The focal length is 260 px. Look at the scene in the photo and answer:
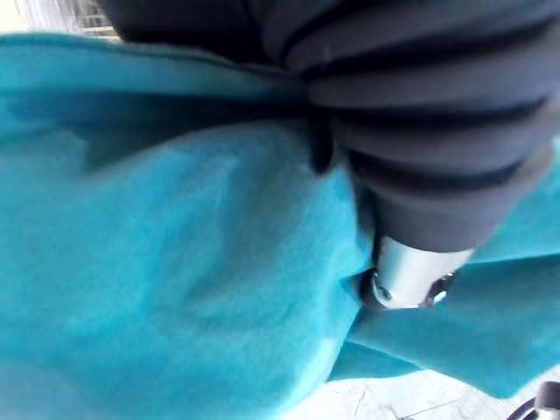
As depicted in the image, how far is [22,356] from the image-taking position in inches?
2.44

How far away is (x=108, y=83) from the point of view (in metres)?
0.06

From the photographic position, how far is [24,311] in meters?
0.06

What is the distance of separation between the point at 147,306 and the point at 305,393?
52 mm

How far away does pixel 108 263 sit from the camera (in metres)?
0.06

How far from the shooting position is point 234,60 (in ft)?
0.24

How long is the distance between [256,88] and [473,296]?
0.10 metres

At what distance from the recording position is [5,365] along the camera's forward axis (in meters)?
0.06

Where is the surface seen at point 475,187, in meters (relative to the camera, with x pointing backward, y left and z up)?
(-0.051, -0.036, 0.006)

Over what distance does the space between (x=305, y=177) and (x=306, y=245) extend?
1.6 centimetres

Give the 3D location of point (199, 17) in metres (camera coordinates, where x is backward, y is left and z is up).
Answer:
(-0.065, 0.021, 0.049)

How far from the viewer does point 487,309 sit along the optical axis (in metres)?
0.09

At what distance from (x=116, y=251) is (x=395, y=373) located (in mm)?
136

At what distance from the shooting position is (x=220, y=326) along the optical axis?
0.226 ft

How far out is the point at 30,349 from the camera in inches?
2.48

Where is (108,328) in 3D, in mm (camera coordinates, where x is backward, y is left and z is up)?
(-67, 45, -28)

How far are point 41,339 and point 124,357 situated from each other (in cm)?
2.0

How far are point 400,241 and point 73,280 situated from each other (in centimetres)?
7.9
